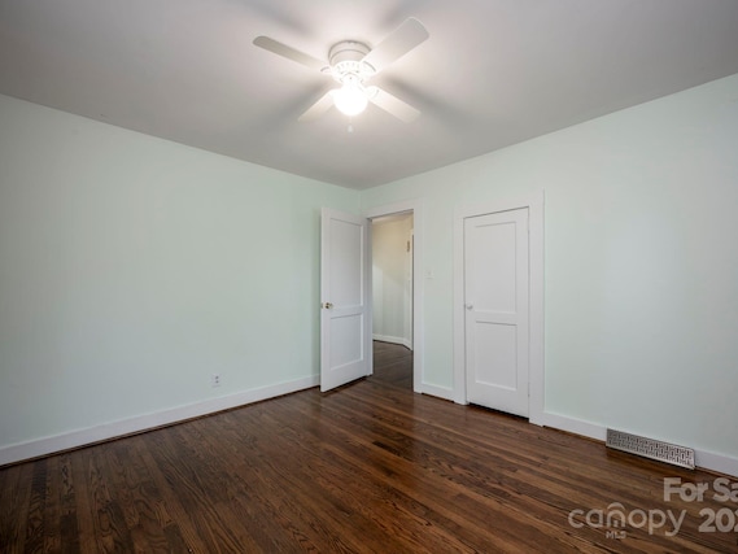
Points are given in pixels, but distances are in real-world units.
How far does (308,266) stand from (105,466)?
8.10 ft

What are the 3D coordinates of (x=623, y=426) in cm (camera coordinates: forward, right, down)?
(234, 193, 113)

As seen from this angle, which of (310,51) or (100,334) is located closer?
(310,51)

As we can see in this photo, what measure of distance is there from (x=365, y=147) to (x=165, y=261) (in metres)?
2.10

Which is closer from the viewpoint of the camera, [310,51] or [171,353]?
[310,51]

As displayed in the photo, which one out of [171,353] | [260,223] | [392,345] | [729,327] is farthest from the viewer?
[392,345]

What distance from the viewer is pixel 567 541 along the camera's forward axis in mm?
1486

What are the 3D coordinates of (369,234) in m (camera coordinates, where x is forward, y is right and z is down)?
(4.43, 0.01, -0.59)

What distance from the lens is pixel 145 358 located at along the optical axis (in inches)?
113

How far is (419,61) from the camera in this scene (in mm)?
1870

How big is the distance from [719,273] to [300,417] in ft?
11.1

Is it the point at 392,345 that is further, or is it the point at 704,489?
the point at 392,345

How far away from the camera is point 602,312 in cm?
246

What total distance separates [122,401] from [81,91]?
233 centimetres

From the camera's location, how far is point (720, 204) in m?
1.99

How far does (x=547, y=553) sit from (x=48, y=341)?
3425 mm

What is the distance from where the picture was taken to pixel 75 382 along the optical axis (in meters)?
2.56

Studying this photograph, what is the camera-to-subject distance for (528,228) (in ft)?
9.45

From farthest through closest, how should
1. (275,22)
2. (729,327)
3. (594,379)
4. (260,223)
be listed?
(260,223) → (594,379) → (729,327) → (275,22)

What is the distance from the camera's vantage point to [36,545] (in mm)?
1604

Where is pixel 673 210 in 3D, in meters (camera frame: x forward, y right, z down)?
(2.15, 2.14, -0.46)

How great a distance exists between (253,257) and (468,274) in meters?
2.31

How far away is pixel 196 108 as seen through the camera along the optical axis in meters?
2.43
